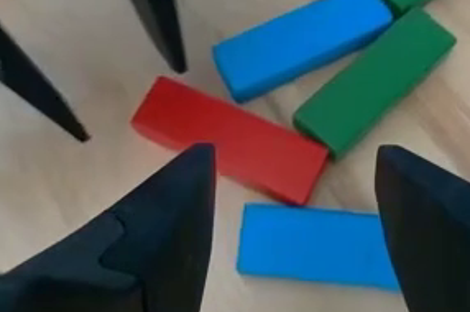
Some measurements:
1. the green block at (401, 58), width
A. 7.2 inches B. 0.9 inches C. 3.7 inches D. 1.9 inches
B. 0.9 inches
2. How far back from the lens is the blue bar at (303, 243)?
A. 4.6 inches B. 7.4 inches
B. 7.4 inches
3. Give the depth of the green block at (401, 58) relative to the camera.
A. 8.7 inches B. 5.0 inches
A. 8.7 inches
